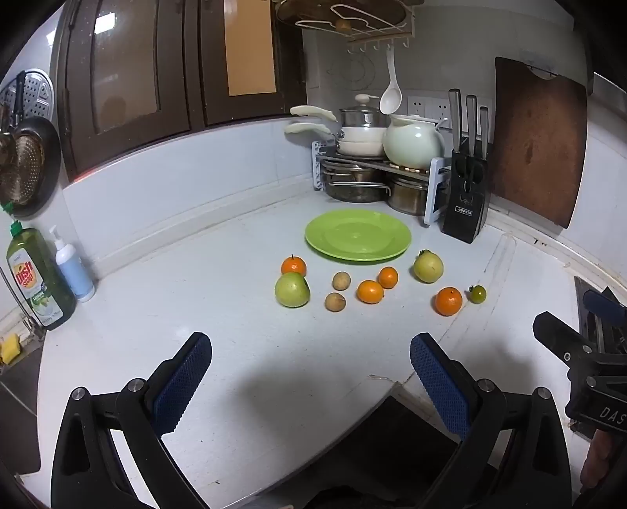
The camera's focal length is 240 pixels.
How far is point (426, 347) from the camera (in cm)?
9.0
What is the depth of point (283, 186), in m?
0.70
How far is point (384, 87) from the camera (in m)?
0.55
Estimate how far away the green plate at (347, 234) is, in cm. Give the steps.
Actual size ≈ 21.9 cm
Edge pixels: (305, 235), (410, 235)
Apparent size = 410 - 305 = 105 px
Distance from the camera = focal length * actual size / apparent size = 240 * 21.9 / 105 = 50.1 cm
